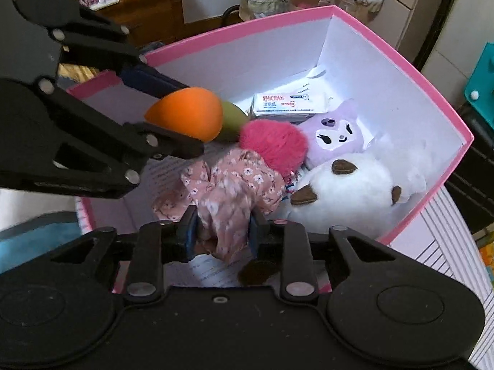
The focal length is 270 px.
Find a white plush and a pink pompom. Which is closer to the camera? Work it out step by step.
White plush: at (343, 190), depth ≈ 16.3 cm
Pink pompom: at (274, 143), depth ≈ 22.2 cm
Compare the depths: 16.3 < 22.2
Answer: white plush
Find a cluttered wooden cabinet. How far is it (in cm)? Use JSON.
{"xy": [144, 2], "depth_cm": 83.5}
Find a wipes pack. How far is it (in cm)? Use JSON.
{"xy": [289, 103], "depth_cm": 25.8}
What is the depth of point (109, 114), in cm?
22.1
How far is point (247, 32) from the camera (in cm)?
22.9
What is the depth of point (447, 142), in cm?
18.1
